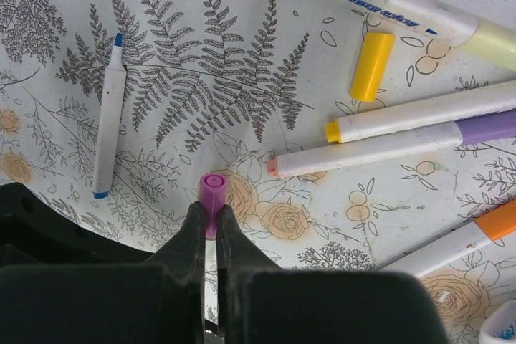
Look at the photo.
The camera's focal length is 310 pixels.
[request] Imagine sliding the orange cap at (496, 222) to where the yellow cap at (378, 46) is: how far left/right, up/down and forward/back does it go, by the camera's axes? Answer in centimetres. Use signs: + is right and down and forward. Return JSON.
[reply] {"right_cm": -6.7, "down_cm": -8.2, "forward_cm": -1.5}
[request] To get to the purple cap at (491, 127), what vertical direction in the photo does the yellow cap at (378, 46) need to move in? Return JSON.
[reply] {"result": "down"}
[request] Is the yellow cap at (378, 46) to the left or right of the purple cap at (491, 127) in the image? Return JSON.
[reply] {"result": "left"}
